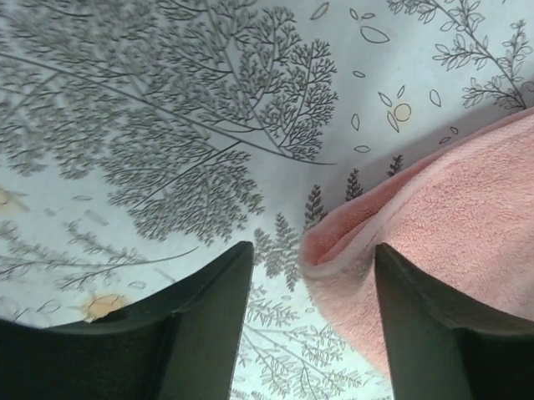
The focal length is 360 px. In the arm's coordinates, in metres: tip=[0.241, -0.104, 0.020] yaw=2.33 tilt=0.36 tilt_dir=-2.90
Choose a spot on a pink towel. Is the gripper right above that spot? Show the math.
Pink towel: pixel (527, 214)
Where the gripper would land: (312, 250)
Gap right in the image ≈ 0.098 m
Gap up in the image ≈ 0.006 m
Image right, in the arm's axes = (cos(yaw), sin(yaw)) = (cos(2.33), sin(2.33)) = (-0.688, 0.725)
Image up, in the arm's axes = (-sin(yaw), cos(yaw)) = (-0.725, -0.688)
Move = gap right * image right + gap up * image up = 0.098 * (-0.688, 0.725) + 0.006 * (-0.725, -0.688) = (-0.072, 0.067) m
Target = tip + move = (0.241, -0.104) + (-0.072, 0.067) = (0.169, -0.037) m
Length of the move = sqrt((-0.072)^2 + 0.067^2) = 0.098 m
Lined up (within 0.02 m)? 0.098 >= 0.02, so no
